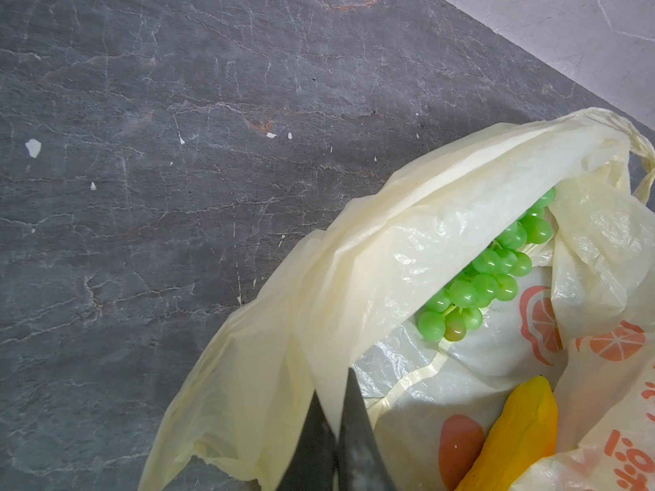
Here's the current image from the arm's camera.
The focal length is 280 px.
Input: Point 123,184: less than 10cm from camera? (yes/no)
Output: No
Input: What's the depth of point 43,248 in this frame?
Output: 14.5cm
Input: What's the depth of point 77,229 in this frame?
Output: 15.1cm
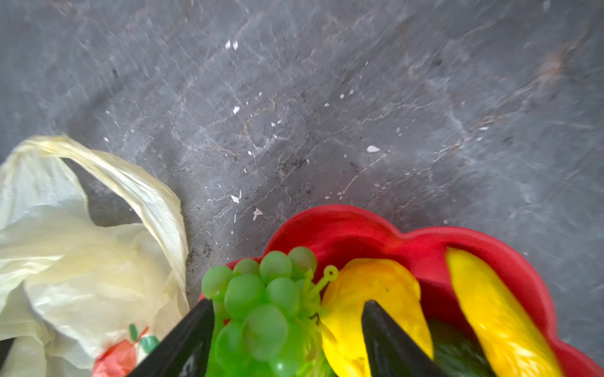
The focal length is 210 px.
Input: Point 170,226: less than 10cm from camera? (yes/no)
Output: No
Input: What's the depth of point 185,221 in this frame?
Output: 21.3cm
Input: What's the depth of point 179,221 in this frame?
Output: 19.7cm
